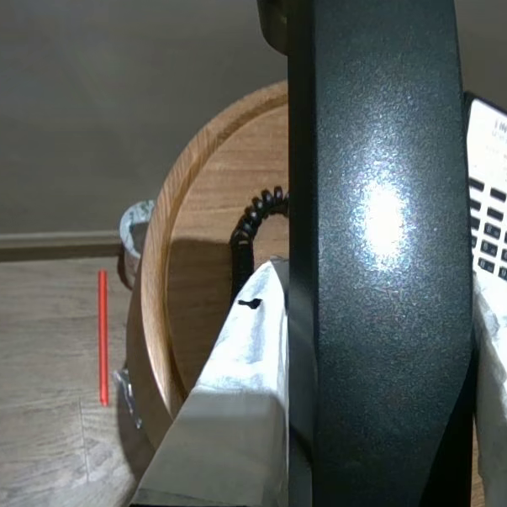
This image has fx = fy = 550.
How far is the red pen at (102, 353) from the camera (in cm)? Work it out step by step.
Actual size ≈ 23.6 cm
Edges: (102, 270), (103, 405)
Size in pixels = √((103 - 102)² + (405 - 270)²) = 135 px
Distance = focal length · actual size / size in pixels = 550 · 23.6 / 135 = 96.1 cm
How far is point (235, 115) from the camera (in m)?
0.42
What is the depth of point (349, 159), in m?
0.09
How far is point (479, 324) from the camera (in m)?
0.10
